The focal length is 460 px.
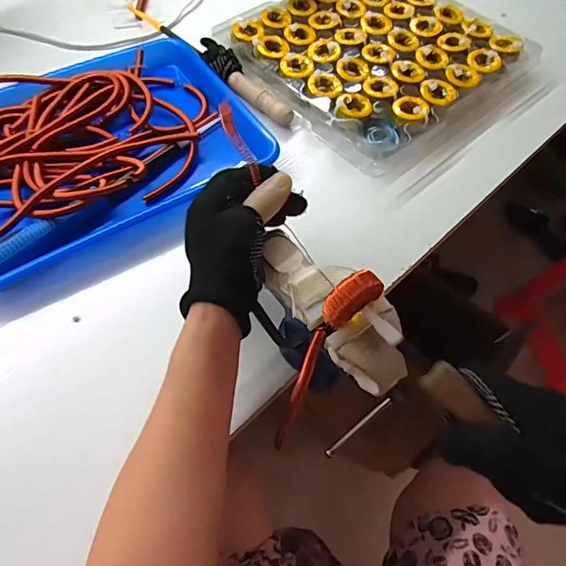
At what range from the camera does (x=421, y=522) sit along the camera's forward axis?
535 mm

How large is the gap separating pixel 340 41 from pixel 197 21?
21.0 centimetres

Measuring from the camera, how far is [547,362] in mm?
1128

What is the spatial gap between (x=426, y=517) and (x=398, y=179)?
1.267 ft

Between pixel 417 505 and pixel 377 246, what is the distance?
0.322m

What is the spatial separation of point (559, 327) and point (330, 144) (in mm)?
885

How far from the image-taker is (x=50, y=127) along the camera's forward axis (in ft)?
1.653

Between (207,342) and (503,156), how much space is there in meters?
0.410

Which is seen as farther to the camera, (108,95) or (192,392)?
(108,95)

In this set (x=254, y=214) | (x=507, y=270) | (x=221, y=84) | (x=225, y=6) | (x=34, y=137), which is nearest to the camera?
(x=254, y=214)

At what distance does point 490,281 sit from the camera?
129.0 centimetres

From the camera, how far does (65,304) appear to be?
41.1 cm

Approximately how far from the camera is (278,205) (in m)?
0.362

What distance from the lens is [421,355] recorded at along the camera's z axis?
36.04 inches

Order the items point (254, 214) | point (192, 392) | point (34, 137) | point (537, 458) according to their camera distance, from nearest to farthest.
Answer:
1. point (537, 458)
2. point (192, 392)
3. point (254, 214)
4. point (34, 137)

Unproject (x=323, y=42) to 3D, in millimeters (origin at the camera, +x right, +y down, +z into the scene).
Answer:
(49, -289, 564)

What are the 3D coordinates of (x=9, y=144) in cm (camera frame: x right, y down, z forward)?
(-28.2, -14.2, 47.8)

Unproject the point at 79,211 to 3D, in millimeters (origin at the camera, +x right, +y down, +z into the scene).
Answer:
(-192, -68, 439)

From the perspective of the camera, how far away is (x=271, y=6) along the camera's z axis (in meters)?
0.599

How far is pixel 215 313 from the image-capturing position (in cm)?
31.3

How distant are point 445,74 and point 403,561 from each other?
0.566 meters

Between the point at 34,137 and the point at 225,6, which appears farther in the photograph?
the point at 225,6

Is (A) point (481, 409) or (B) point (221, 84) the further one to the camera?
(B) point (221, 84)
